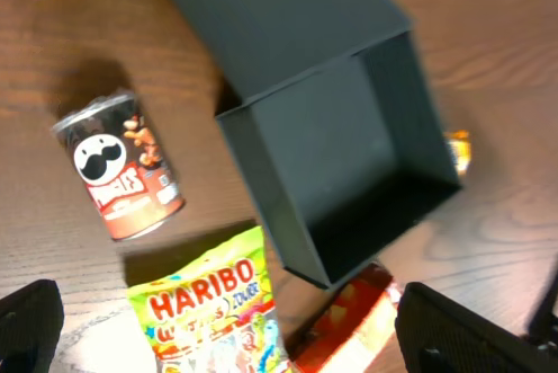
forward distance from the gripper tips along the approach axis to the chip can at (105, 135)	181 millimetres
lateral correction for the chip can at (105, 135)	left
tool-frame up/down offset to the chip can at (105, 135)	down by 23 millimetres
